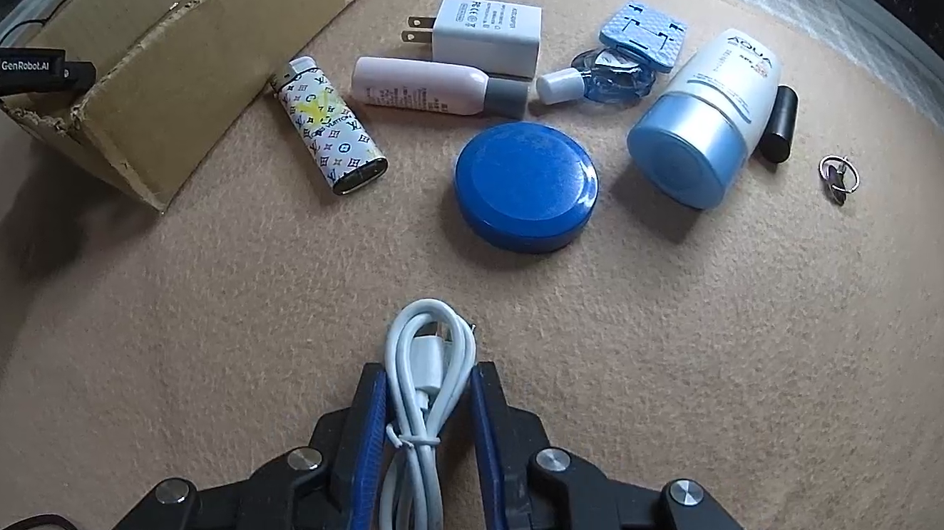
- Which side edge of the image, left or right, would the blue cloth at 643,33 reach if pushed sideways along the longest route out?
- left
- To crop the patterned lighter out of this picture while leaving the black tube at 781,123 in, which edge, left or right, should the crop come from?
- left
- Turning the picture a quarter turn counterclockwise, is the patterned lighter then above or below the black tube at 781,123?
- below
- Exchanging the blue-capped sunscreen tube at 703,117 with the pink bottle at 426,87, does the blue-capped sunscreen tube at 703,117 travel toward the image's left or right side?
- left
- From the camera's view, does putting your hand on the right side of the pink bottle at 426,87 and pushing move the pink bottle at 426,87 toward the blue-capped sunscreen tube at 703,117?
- no
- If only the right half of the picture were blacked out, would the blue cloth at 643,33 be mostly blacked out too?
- yes
